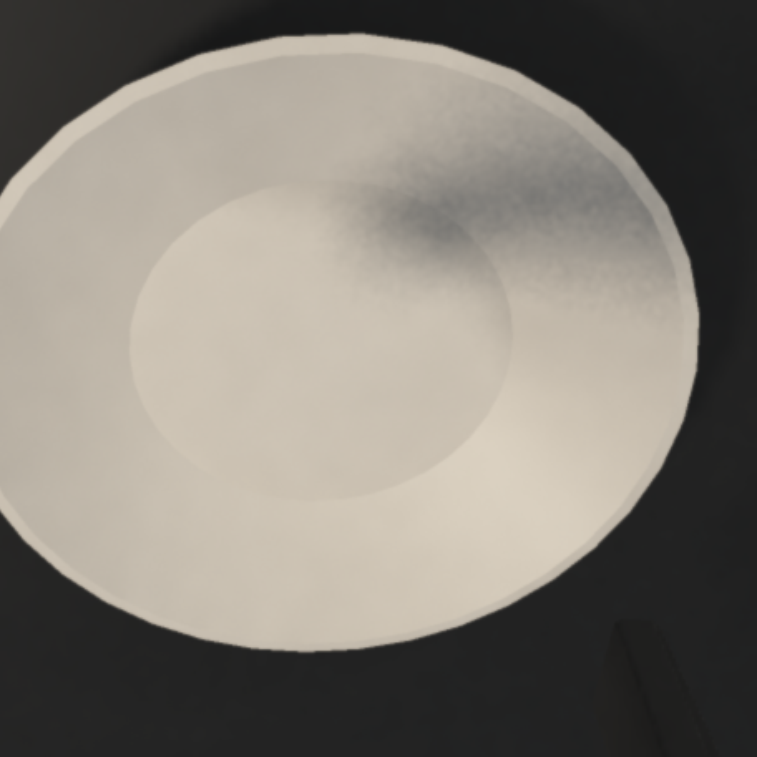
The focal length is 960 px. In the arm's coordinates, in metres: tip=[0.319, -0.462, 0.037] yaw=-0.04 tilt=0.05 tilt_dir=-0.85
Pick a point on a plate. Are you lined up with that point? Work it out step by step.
Plate: at (322, 342)
Where the gripper would land: (278, 297)
Offset right in the image ≈ 0.010 m
Offset up in the image ≈ -0.012 m
Image right, in the arm's axes = (cos(yaw), sin(yaw)) = (cos(-0.04), sin(-0.04)) = (0.999, -0.040)
Image up, in the arm's axes = (-sin(yaw), cos(yaw)) = (0.040, 0.999)
Move = offset right × image right + offset up × image up = 0.010 × (0.999, -0.040) + (-0.012) × (0.040, 0.999) = (0.010, -0.012) m
New position = tip + move = (0.319, -0.462) + (0.010, -0.012) = (0.329, -0.474) m
Length of the move = √(0.010² + (-0.012)²) = 0.016 m
Lined up (within 0.02 m)? 0.016 < 0.02, so yes
